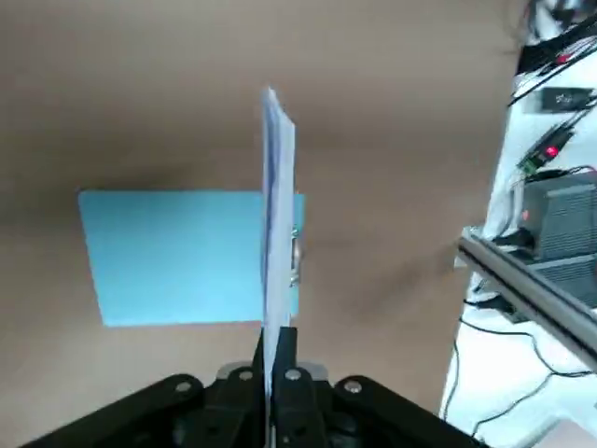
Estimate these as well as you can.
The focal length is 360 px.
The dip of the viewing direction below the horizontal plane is 67°.
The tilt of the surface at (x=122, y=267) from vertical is 90°.
